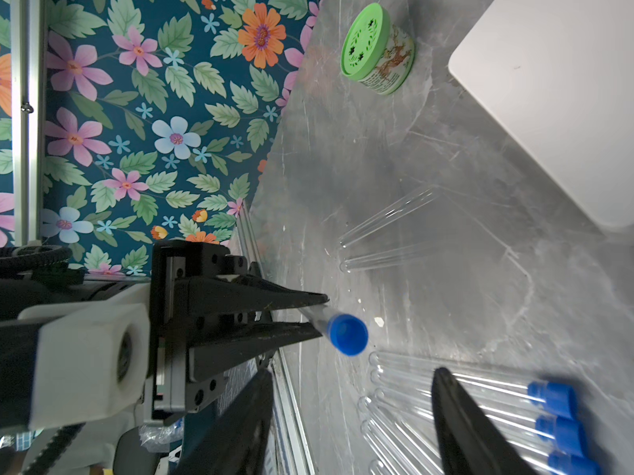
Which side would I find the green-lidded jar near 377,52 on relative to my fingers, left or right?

The answer is right.

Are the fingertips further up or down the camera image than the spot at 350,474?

The fingertips are further up in the camera image.

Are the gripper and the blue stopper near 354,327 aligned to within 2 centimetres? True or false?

False.

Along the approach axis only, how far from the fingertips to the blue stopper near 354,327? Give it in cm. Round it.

Something like 6 centimetres.

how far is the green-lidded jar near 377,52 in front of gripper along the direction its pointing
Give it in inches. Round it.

9 inches or so.

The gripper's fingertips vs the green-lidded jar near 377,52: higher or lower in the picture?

In the picture, the gripper's fingertips appear lower than the green-lidded jar near 377,52.

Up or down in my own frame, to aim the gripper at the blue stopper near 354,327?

It's down in the gripper's frame.

